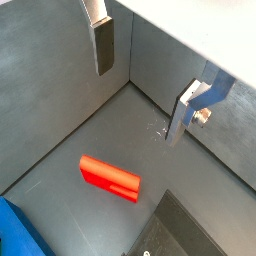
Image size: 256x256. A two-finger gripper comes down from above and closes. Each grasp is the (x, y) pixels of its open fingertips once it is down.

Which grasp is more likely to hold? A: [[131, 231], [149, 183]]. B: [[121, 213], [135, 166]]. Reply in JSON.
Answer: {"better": "B", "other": "slips"}

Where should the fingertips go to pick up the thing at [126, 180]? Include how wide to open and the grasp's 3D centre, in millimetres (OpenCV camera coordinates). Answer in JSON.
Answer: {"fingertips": [[104, 199], [114, 163]], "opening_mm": 52, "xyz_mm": [-27, 67, 273]}

